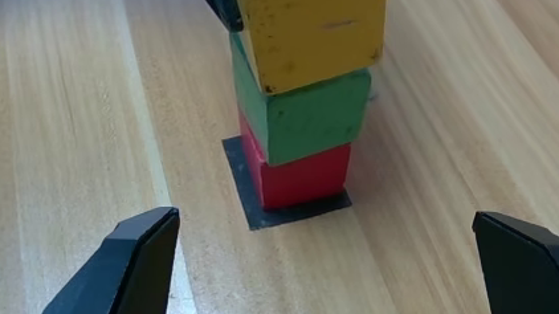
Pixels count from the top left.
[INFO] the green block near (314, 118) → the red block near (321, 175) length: 4 cm
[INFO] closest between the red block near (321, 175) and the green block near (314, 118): The green block
